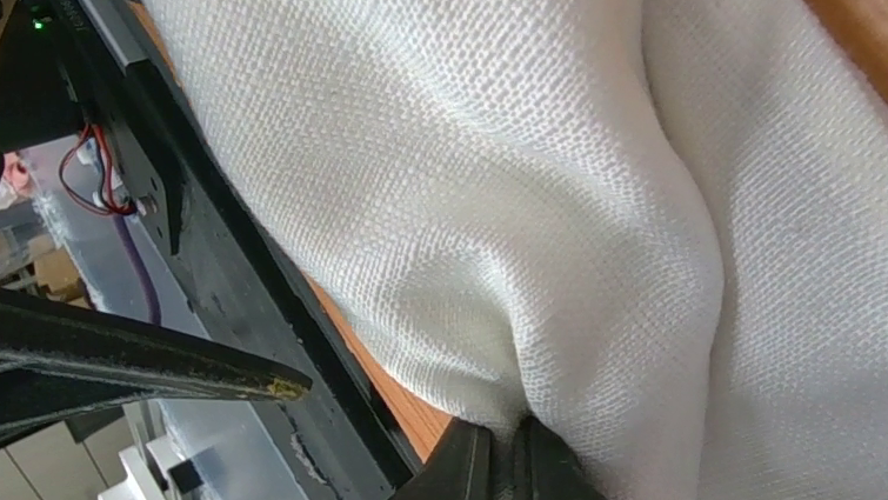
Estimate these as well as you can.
**Estimate the distance between the camera and the cloth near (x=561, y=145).**
It's 3.8 inches away.

**how much left or right till im lined up with the cloth**
My estimate is 0.3 inches to the right.

